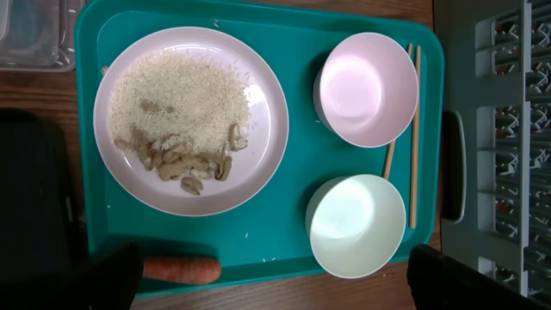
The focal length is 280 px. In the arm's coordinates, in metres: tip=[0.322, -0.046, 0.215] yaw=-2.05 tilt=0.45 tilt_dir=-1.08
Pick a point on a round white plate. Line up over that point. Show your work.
Round white plate: pixel (194, 40)
Spot straight below the gripper: (222, 171)
Error right in the picture ≈ -0.027 m
Error up in the picture ≈ 0.130 m
Picture right, in the arm's axes = (cos(yaw), sin(yaw)) = (cos(-2.05), sin(-2.05)) = (-0.461, -0.887)
Picture up, in the arm's axes = (-sin(yaw), cos(yaw)) = (0.887, -0.461)
Move = error right × picture right + error up × picture up = -0.027 × (-0.461, -0.887) + 0.130 × (0.887, -0.461) = (0.128, -0.036) m
New position = tip + move = (0.322, -0.046) + (0.128, -0.036) = (0.450, -0.082) m
Distance to move = √(0.128² + (-0.036)²) = 0.133 m
Already lined up (within 0.02 m)? 0.133 ≥ 0.02, so no
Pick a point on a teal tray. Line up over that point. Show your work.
Teal tray: pixel (255, 233)
Spot straight below the gripper: (222, 171)
Error right in the picture ≈ 0.038 m
Error up in the picture ≈ -0.076 m
Picture right, in the arm's axes = (cos(yaw), sin(yaw)) = (cos(-2.05), sin(-2.05)) = (-0.461, -0.887)
Picture up, in the arm's axes = (-sin(yaw), cos(yaw)) = (0.887, -0.461)
Move = error right × picture right + error up × picture up = 0.038 × (-0.461, -0.887) + (-0.076) × (0.887, -0.461) = (-0.085, 0.001) m
New position = tip + move = (0.322, -0.046) + (-0.085, 0.001) = (0.237, -0.045) m
Distance to move = √((-0.085)² + 0.001²) = 0.085 m
Already lined up (within 0.02 m)? 0.085 ≥ 0.02, so no
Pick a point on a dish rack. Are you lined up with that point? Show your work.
Dish rack: pixel (494, 35)
Spot straight below the gripper: (222, 171)
Error right in the picture ≈ 0.286 m
Error up in the picture ≈ 0.148 m
Picture right, in the arm's axes = (cos(yaw), sin(yaw)) = (cos(-2.05), sin(-2.05)) = (-0.461, -0.887)
Picture up, in the arm's axes = (-sin(yaw), cos(yaw)) = (0.887, -0.461)
Move = error right × picture right + error up × picture up = 0.286 × (-0.461, -0.887) + 0.148 × (0.887, -0.461) = (-0.001, -0.322) m
New position = tip + move = (0.322, -0.046) + (-0.001, -0.322) = (0.321, -0.368) m
Distance to move = √((-0.001)² + (-0.322)²) = 0.322 m
Lined up (within 0.02 m)? 0.322 ≥ 0.02, so no
